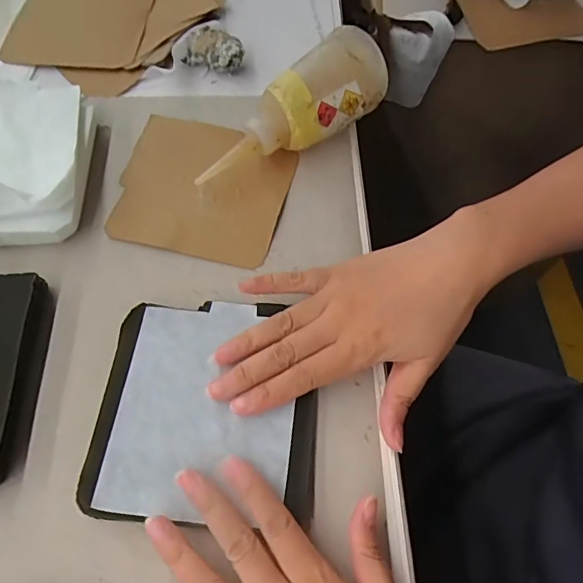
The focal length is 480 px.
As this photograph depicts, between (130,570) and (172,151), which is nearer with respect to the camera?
(130,570)

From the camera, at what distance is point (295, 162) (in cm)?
39.6

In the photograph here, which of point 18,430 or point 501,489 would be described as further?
point 501,489

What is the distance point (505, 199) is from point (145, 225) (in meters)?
0.26

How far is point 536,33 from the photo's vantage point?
0.50m

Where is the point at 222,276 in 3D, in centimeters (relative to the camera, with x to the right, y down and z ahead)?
(-5.0, -1.1, 34.8)

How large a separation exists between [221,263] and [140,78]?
8.20 inches

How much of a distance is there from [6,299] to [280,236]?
19.3cm

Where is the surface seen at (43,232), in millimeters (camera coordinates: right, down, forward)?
(-180, -43, 347)

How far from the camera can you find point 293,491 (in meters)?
0.28

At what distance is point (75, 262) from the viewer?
1.161 feet

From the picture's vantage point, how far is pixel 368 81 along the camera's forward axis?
1.216 ft

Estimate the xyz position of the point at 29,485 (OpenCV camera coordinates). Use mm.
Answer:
(-156, 115, 286)

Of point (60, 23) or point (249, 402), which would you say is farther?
point (60, 23)

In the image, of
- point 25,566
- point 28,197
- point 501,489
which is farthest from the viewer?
point 501,489

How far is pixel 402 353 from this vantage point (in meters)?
0.29

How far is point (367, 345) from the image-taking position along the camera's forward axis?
0.29 meters

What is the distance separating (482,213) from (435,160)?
0.40 m

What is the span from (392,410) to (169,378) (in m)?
0.14

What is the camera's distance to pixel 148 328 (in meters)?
0.32

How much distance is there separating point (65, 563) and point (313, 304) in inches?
8.02

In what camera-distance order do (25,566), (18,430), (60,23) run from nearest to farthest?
(25,566), (18,430), (60,23)

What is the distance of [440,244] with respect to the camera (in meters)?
0.30
